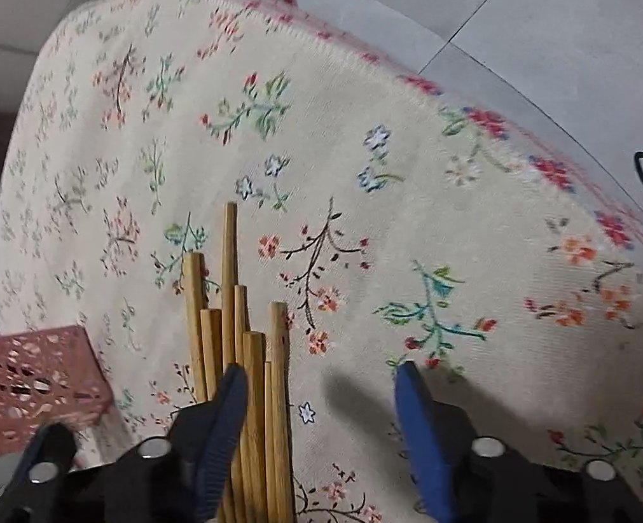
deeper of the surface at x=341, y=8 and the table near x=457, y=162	the surface at x=341, y=8
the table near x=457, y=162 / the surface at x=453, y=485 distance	3.8 in
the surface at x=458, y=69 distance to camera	14.6 in
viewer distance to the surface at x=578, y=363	4.0 in
